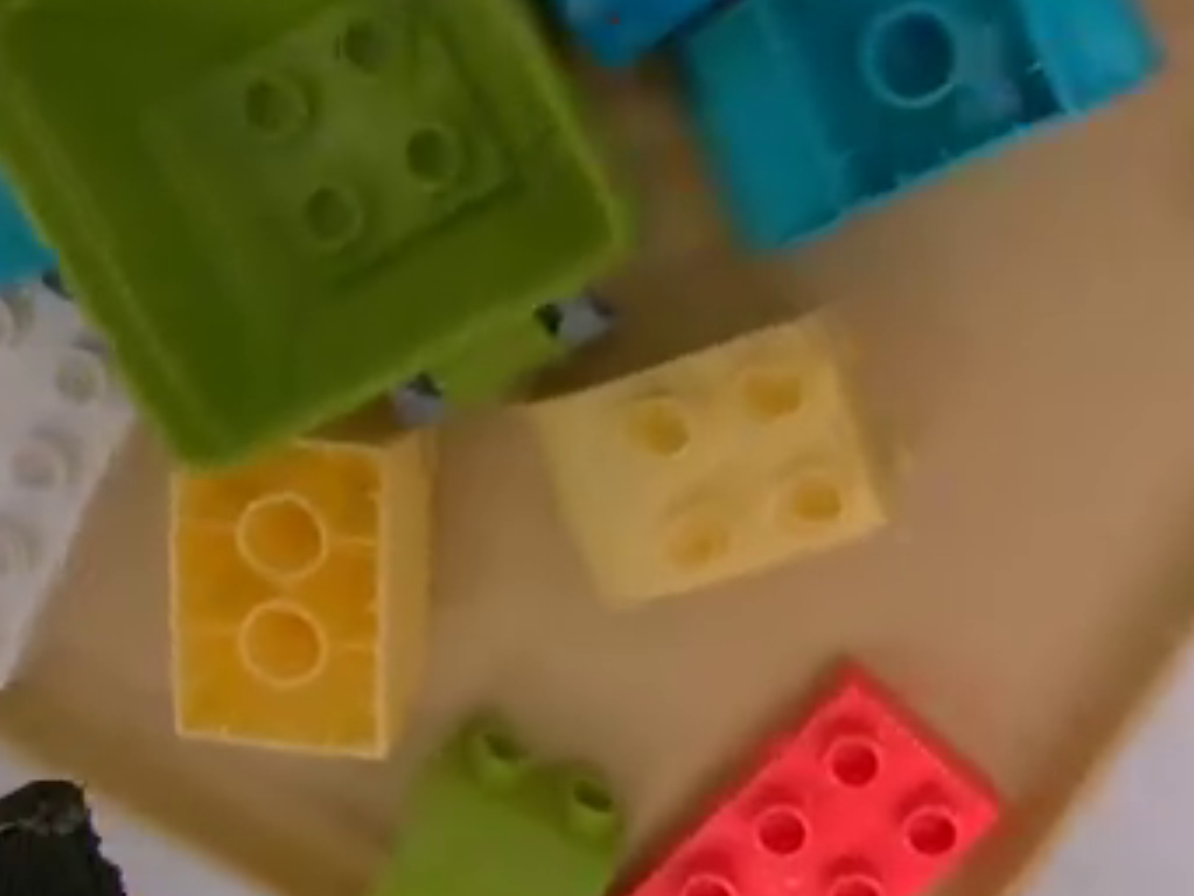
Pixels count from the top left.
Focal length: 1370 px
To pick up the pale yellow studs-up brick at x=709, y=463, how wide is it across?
Around 3.3cm
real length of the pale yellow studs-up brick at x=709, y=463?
Around 4.6cm
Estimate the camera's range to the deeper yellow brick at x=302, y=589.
Around 19.9cm
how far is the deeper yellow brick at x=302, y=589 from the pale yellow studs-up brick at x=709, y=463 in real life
Around 6.3cm
